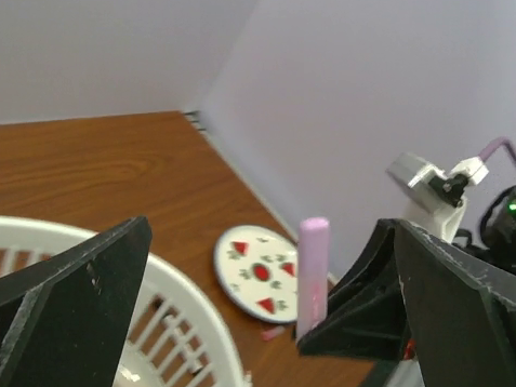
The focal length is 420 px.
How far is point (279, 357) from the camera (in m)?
0.663
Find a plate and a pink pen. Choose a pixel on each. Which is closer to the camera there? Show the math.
Plate: pixel (254, 258), depth ≈ 78.4 cm
Pink pen: pixel (314, 229), depth ≈ 28.8 cm
Compare the depths: 28.8 < 78.4
Closer: pink pen
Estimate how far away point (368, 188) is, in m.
0.865
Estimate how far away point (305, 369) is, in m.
0.675
